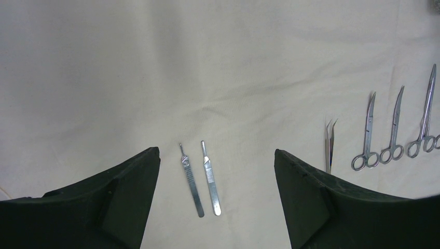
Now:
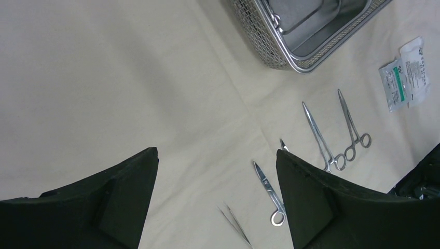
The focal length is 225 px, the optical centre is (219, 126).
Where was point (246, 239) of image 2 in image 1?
[328, 166]
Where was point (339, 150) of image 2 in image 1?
[434, 131]
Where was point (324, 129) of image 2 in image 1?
[435, 102]
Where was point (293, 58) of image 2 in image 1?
out of view
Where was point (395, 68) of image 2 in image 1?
out of view
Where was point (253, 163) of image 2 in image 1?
[370, 97]
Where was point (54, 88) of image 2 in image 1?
out of view
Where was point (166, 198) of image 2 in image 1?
[298, 81]
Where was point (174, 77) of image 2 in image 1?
out of view
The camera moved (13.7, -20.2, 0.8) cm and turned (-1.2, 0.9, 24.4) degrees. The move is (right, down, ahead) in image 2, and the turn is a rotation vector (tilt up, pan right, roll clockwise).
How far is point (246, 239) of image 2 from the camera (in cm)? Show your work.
In image 1: (328, 166)
Lens distortion: small
Corrected for the turn = (328, 166) rotated by (1.2, -0.9, -24.4) degrees = (329, 114)
Parallax in y = 114 − 239 = -125 px
Pixels from centre = 114 − 126 = -12 px
Depth = (focal length × move down − pixels from centre × move ahead) ÷ parallax = (225 × (-20.2) − (-12) × 0.8) ÷ (-125) = (-4545 − (-9.6)) ÷ (-125) = -4535.4 ÷ (-125) = 36.3 cm
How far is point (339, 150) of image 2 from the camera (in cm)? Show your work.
In image 1: (434, 131)
Lens distortion: small
Corrected for the turn = (434, 131) rotated by (1.2, -0.9, -24.4) degrees = (410, 39)
Parallax in y = 39 − 150 = -111 px
Pixels from centre = 39 − 126 = -87 px
Depth = (focal length × move down − pixels from centre × move ahead) ÷ parallax = (225 × (-20.2) − (-87) × 0.8) ÷ (-111) = (-4545 − (-69.6)) ÷ (-111) = -4475.4 ÷ (-111) = 40.3 cm
